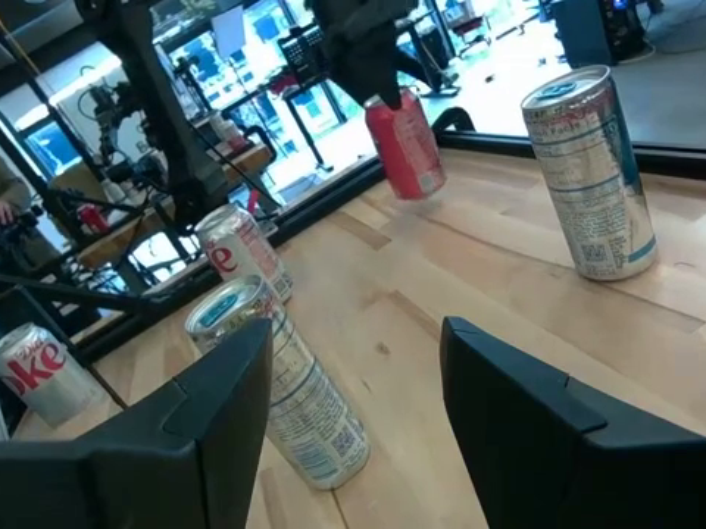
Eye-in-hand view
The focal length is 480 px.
From the lens, the point at (556, 112) is about 11.4in away.
In the comparison between the point at (347, 285) and the point at (41, 34), the closer to the camera is the point at (347, 285).
The point at (252, 143) and the point at (41, 34) sit about 62.3in from each other.
